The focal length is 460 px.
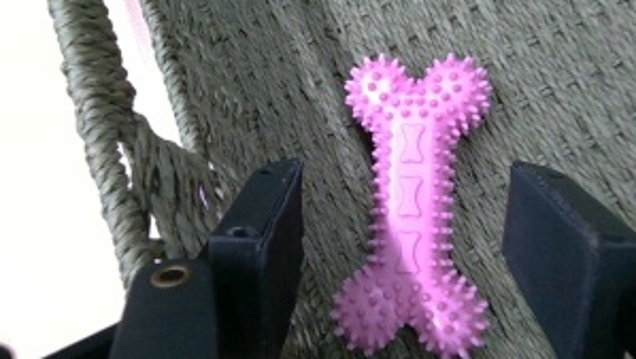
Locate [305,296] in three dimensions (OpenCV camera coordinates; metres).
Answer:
(-0.005, 0.049, 0.199)

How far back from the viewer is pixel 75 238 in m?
0.250

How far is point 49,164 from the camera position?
0.860 ft

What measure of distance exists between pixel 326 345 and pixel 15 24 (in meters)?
0.259

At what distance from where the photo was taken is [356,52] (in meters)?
0.216

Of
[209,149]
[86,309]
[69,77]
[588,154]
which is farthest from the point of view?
[86,309]

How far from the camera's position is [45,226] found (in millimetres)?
257

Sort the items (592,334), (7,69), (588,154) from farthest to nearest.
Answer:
1. (7,69)
2. (588,154)
3. (592,334)

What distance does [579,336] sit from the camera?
72 millimetres

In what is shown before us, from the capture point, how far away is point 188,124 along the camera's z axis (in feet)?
0.505

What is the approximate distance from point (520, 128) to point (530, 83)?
0.021 meters

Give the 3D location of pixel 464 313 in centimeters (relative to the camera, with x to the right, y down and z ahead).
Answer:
(5.3, 4.8, 16.4)

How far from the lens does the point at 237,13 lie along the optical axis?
9.28 inches

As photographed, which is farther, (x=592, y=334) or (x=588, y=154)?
(x=588, y=154)

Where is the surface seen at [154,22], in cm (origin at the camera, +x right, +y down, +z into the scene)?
(-5.7, -5.6, 16.5)

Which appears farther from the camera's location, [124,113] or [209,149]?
[209,149]

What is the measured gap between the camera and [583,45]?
0.188 metres

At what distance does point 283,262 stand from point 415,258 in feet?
0.314

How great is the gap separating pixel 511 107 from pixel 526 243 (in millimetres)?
117

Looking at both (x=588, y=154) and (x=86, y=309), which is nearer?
(x=588, y=154)

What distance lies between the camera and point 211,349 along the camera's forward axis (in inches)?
2.20

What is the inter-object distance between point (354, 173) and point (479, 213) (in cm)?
5.7

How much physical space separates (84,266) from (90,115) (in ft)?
0.544
